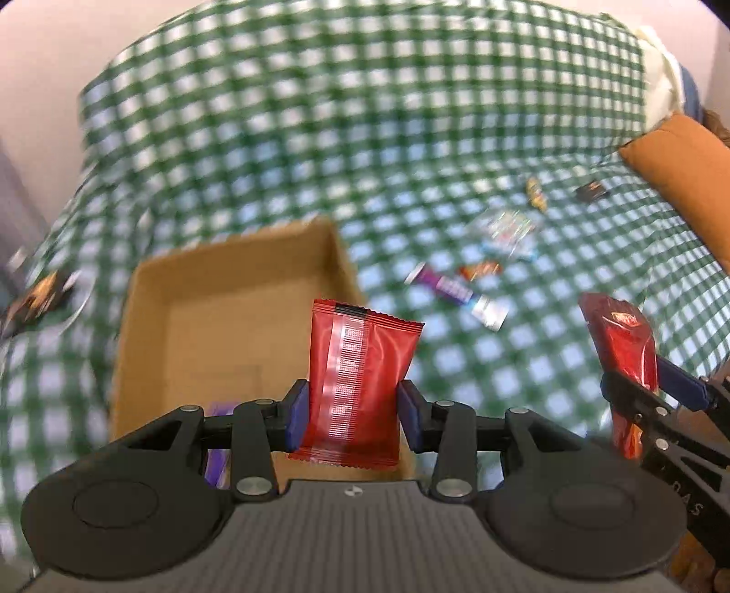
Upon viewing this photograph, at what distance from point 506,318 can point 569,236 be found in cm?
27.2

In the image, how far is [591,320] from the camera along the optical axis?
0.578ft

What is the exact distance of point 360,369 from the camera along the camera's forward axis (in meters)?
0.156

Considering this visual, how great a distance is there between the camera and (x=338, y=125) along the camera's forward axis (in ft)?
1.946

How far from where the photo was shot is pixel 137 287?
38.7cm

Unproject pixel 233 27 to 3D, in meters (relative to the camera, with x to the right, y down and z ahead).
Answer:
(-0.219, -0.497, 0.428)

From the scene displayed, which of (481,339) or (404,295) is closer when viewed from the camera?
(481,339)

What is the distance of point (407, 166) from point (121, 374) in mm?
642

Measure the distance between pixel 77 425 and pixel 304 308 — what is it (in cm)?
34.7

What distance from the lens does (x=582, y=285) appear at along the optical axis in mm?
496

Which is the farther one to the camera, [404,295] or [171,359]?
[404,295]

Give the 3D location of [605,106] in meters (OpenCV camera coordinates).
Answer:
(0.692, -0.546, 0.626)

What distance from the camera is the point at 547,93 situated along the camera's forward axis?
602mm

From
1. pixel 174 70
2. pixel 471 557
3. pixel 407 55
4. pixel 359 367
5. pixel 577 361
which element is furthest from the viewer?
pixel 407 55

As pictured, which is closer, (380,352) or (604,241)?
(380,352)

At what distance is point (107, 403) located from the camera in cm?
33.3

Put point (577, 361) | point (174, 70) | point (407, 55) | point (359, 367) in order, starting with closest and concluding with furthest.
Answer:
1. point (359, 367)
2. point (577, 361)
3. point (174, 70)
4. point (407, 55)

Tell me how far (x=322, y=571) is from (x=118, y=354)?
383mm

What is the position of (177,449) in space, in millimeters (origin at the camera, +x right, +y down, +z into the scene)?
(-43, 35, 68)

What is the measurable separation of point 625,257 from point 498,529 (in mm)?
721

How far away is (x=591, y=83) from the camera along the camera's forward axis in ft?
1.919

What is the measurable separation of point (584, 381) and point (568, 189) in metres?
0.496

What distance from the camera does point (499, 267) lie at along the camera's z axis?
53.2cm
